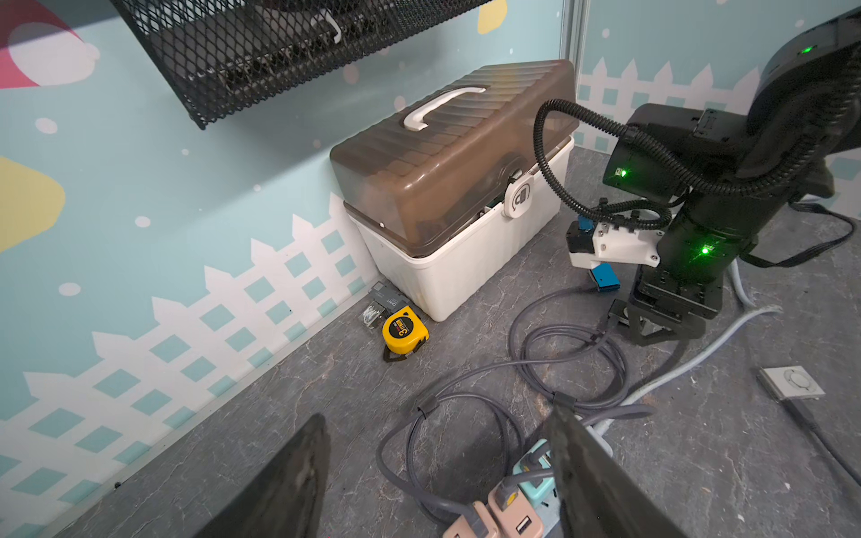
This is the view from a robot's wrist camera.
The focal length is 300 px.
Q1. What is the two-direction offset between the gripper axis and the teal charger? Use a full sentence.
A1. The alignment correction needed for the teal charger in the end effector's frame is 83 mm to the right and 182 mm down.

Q2. how far is the teal charger in front of gripper along the direction its pointing
Use a full sentence.
A2. Along the gripper's pointing direction, the teal charger lies ahead of the fingertips by 78 mm.

Q3. In the direction the gripper is pointing, how far off is the yellow tape measure? Use a full sentence.
A3. In the gripper's forward direction, the gap from the tips to the yellow tape measure measures 265 mm.

Q4. Identify whether the yellow tape measure is left or right of the gripper in the image. Use a full sentence.
A4. Relative to the end effector, the yellow tape measure falls on the left.

